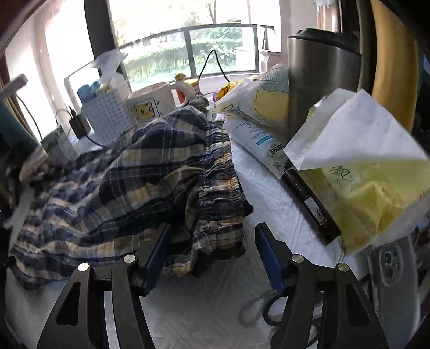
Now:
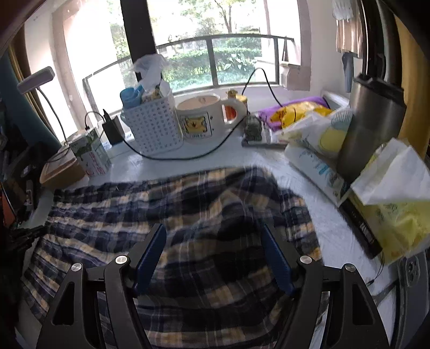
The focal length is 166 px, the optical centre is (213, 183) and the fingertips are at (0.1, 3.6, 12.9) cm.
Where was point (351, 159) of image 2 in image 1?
[296, 126]
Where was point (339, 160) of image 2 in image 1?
[289, 132]
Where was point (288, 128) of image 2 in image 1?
[221, 99]
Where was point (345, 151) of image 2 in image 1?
[291, 119]
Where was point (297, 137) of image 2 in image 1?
[229, 107]
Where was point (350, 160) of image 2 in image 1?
[296, 127]
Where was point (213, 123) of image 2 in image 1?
[160, 108]
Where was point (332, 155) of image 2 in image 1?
[278, 125]
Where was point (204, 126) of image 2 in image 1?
[152, 112]
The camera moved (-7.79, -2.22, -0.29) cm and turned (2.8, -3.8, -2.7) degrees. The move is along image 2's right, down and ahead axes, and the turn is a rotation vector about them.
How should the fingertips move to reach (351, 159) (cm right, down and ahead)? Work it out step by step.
Same point in image 1: (296, 126)
Lens distortion: too large to triangulate
Estimated depth: about 16.7 cm
Right of the camera: about 19.1 cm
Down from the camera: about -3.4 cm
From the fingertips = (right, down, depth) - fingertips = (19.1, -3.4, 16.7) - (0.1, 3.6, 12.9) = (19.0, -7.0, 3.8) cm
If I closed now, would that point be between the fingertips? no
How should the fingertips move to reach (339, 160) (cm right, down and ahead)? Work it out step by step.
Same point in image 1: (289, 132)
Lens distortion: too large to triangulate
Estimated depth: about 19.6 cm
Right of the camera: about 19.3 cm
Down from the camera: about -3.5 cm
From the fingertips = (right, down, depth) - fingertips = (19.3, -3.5, 19.6) - (0.1, 3.6, 12.9) = (19.2, -7.1, 6.7) cm
If I closed now, would that point be between the fingertips? no
